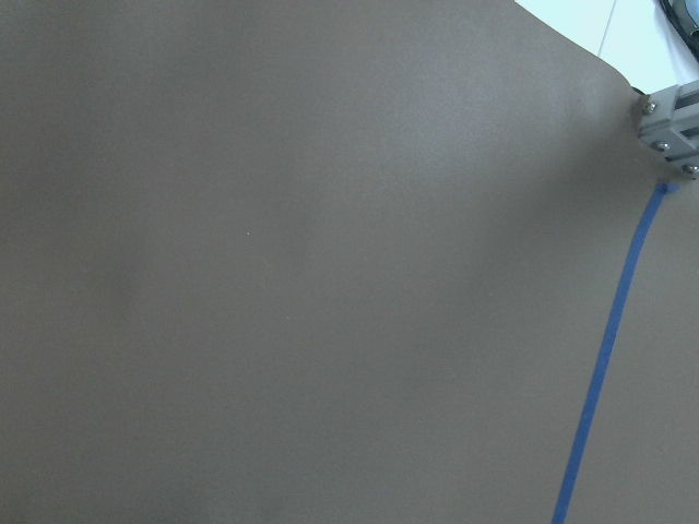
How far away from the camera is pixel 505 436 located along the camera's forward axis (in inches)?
11.60

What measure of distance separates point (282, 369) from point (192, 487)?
66mm

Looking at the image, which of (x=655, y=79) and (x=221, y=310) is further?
(x=655, y=79)

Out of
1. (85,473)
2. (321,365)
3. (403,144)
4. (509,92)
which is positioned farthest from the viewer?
(509,92)

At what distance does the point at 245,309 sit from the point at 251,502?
0.092m

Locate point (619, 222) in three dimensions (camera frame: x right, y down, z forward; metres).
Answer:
(0.178, -0.028, 0.333)

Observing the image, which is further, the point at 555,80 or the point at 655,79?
the point at 655,79

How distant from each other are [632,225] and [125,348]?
0.316 meters

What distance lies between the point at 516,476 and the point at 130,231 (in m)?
0.250

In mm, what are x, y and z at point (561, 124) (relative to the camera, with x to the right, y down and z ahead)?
(133, -87, 318)

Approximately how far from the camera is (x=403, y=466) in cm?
27.0

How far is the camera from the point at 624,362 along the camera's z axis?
1.085ft

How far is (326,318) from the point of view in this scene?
0.844 feet

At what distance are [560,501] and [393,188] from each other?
8.51 inches

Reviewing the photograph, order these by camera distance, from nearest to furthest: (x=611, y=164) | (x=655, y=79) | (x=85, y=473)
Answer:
(x=85, y=473), (x=611, y=164), (x=655, y=79)

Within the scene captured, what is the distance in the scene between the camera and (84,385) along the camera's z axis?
8.51 inches

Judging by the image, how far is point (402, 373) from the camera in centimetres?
27.2

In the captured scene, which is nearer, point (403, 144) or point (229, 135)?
point (229, 135)

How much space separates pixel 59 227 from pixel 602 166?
1.026 feet

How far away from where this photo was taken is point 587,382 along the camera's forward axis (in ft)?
1.046

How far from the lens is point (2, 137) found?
20.8 cm

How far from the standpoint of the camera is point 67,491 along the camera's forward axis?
0.213m

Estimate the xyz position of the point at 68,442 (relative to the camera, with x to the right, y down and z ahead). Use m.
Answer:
(-0.119, 0.075, 0.213)
